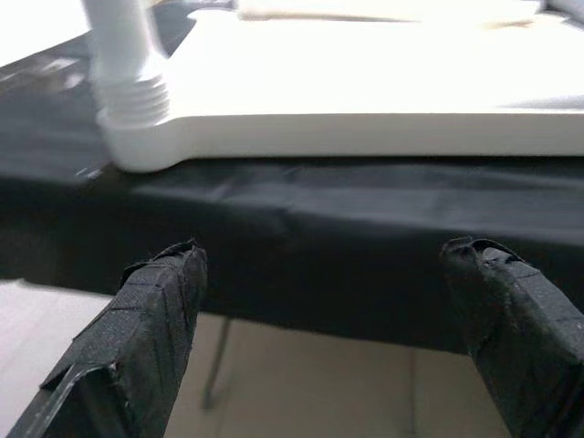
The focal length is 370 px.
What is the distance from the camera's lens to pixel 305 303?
0.225 metres

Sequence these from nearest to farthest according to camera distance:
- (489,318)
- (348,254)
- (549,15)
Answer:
1. (489,318)
2. (348,254)
3. (549,15)

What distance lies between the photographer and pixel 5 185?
0.228m

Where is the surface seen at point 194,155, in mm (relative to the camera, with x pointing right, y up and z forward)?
(-65, 41, 248)

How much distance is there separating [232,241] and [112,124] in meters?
0.103

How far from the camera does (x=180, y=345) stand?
85 millimetres

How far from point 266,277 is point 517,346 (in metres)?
0.161

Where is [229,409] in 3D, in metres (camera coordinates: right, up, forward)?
(-0.136, -0.423, 0.799)

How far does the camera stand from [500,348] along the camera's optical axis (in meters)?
0.077

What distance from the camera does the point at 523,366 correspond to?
70 millimetres

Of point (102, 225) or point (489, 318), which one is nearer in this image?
point (489, 318)

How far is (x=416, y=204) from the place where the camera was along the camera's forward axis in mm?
205

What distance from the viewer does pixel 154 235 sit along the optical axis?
8.82 inches

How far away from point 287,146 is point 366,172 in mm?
55

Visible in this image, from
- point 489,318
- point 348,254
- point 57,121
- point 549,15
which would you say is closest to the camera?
point 489,318

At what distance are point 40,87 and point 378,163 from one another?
312 mm

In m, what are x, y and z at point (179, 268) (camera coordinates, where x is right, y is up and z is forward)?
(-0.026, -0.012, 0.086)

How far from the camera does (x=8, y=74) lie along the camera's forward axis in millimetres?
353

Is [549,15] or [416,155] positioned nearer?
[416,155]

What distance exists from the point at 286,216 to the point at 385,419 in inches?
30.06

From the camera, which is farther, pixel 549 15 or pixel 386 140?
pixel 549 15

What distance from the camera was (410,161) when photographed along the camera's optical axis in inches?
9.54

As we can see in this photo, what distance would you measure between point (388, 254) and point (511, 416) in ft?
0.410
